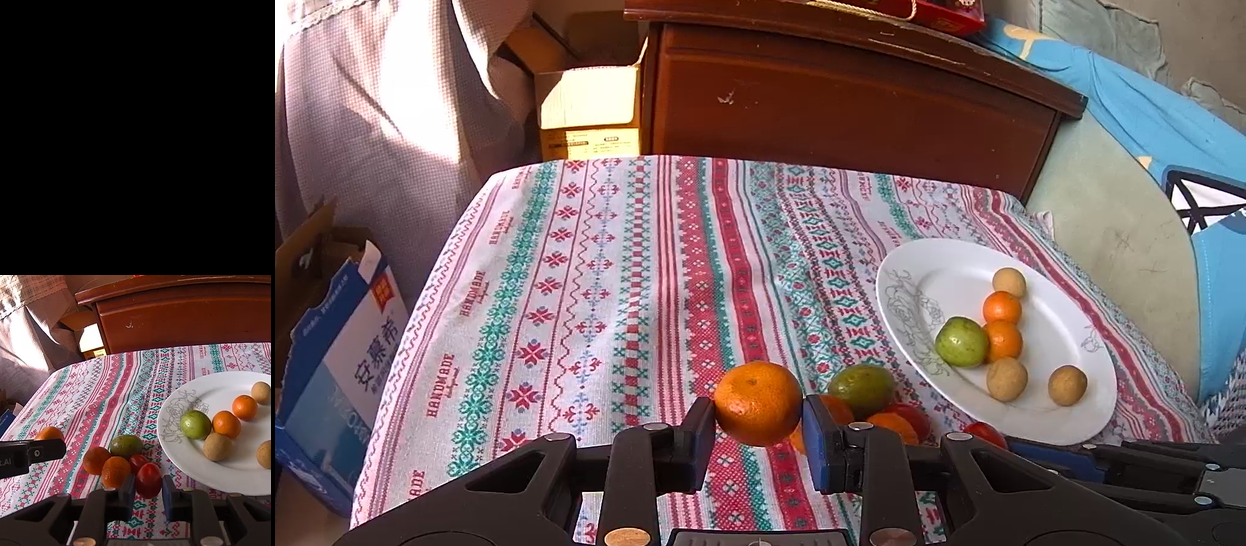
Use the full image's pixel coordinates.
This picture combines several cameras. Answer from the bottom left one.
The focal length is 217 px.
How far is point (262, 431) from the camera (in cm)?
21.6
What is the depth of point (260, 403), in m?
0.244
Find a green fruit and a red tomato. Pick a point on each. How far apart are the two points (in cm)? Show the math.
Green fruit: at (195, 425), depth ≈ 21.2 cm
Red tomato: at (148, 480), depth ≈ 13.4 cm
Difference in the image plane ≈ 5.9 cm
Depth difference = 21.2 - 13.4 = 7.8 cm
Total distance = sqrt(difference in the image plane^2 + depth difference^2) = sqrt(5.9^2 + 7.8^2) = 9.8 cm
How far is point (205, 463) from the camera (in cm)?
19.6
